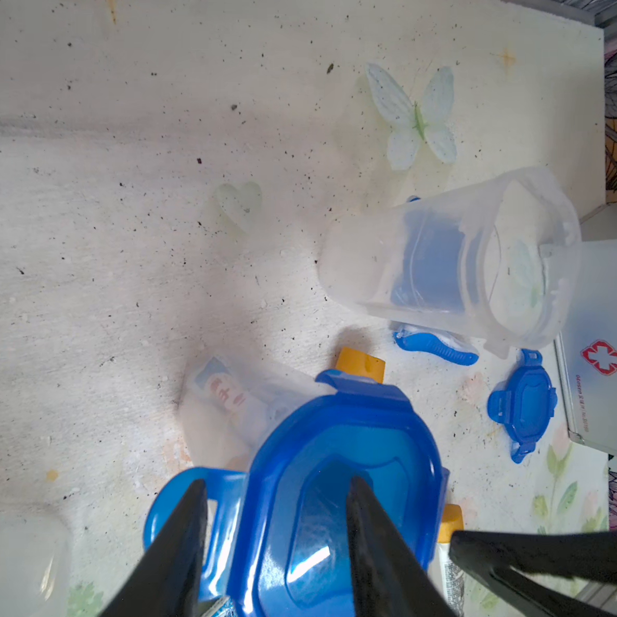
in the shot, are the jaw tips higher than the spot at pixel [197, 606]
yes
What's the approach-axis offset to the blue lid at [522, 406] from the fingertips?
about 23.6 cm
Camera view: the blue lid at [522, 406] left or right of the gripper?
right
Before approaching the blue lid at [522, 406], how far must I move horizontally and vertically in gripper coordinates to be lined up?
27.0 cm right, then 18.5 cm down
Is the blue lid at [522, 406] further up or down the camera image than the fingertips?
up
